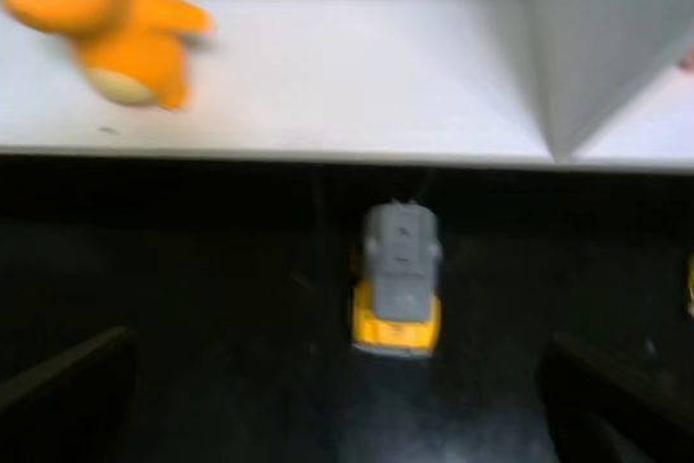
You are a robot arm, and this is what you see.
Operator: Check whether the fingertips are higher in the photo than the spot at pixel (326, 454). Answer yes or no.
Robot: Yes.
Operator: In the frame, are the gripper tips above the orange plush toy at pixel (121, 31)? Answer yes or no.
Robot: No.
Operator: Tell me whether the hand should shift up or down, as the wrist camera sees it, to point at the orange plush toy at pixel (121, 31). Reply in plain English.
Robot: In the camera picture, the vertical way to aim at the orange plush toy at pixel (121, 31) is up.
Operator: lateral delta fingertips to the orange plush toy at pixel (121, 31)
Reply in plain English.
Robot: Taken left-right from the claw, the orange plush toy at pixel (121, 31) is located 11.8 cm to the left.
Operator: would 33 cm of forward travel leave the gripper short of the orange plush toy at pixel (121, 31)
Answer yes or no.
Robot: no
